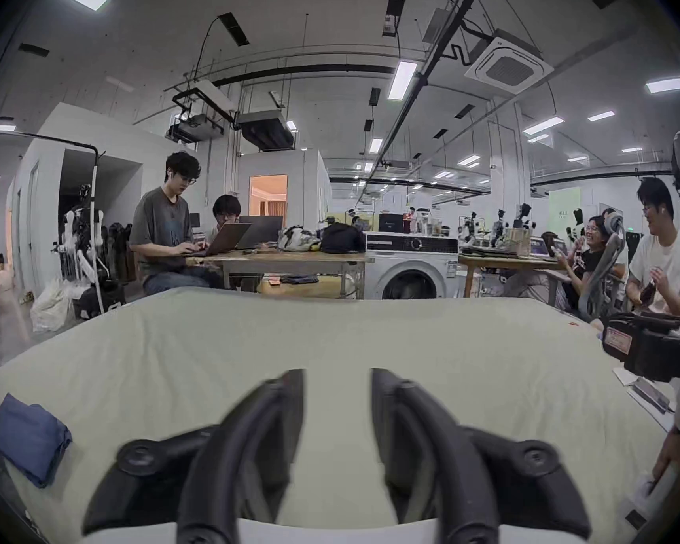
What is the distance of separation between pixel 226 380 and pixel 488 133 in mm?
8054

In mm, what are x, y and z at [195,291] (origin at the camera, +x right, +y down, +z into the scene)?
(-731, 99, 989)

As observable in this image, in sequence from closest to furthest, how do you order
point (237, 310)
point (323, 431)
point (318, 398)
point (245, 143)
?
point (323, 431) → point (318, 398) → point (237, 310) → point (245, 143)

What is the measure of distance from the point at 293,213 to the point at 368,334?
5771 millimetres

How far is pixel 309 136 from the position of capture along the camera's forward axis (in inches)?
289.20

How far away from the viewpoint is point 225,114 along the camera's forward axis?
404.4 cm

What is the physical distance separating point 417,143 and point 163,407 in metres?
9.656

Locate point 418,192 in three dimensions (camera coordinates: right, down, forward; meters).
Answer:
(2.925, -2.955, 7.711)

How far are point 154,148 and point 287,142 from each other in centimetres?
342.2

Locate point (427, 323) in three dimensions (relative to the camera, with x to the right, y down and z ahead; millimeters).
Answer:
(298, 176, 720)

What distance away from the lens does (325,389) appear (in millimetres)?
393

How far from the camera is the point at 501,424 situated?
0.259 metres

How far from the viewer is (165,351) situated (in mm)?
429

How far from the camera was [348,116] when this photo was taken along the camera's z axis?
6.868 metres

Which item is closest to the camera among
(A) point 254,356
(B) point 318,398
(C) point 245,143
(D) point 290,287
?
(B) point 318,398

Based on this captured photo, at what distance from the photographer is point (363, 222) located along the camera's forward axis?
18.743 ft

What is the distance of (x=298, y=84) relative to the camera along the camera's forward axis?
4819mm

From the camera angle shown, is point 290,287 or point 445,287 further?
point 290,287

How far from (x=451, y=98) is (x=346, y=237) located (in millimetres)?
7262

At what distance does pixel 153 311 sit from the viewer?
0.651m

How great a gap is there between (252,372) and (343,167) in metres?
8.499

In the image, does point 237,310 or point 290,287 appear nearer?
point 237,310

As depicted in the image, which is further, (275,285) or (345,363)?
(275,285)
